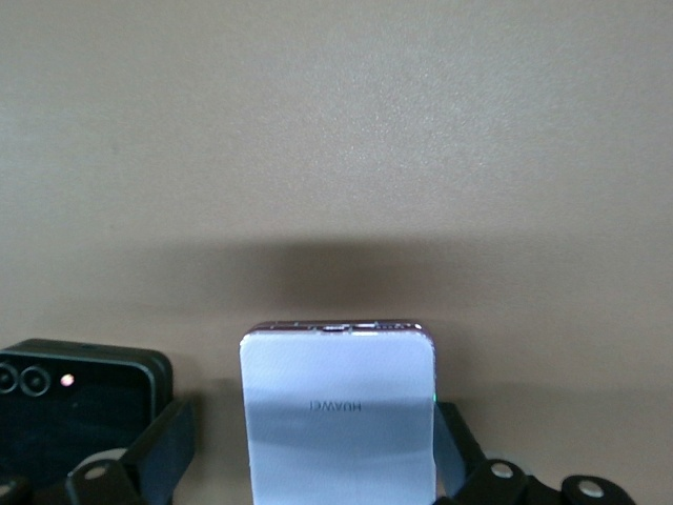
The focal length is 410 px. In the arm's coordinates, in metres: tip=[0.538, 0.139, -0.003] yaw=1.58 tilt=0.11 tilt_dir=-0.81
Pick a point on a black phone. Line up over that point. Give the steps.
Black phone: at (78, 400)
Going straight down, the gripper lands at: (314, 411)
Gap right in the picture ≈ -0.096 m
Gap up in the picture ≈ 0.006 m
Picture right, in the arm's axes = (cos(yaw), sin(yaw)) = (cos(1.58), sin(1.58)) = (-0.009, 1.000)
Picture up, in the arm's axes = (-sin(yaw), cos(yaw)) = (-1.000, -0.009)
Move = gap right × picture right + gap up × picture up = -0.096 × (-0.009, 1.000) + 0.006 × (-1.000, -0.009) = (-0.005, -0.096) m
Target = tip + move = (0.538, 0.139) + (-0.005, -0.096) = (0.533, 0.043) m
Length of the move = √((-0.005)² + (-0.096)²) = 0.096 m
Already lined up (within 0.02 m)? 0.096 ≥ 0.02, so no
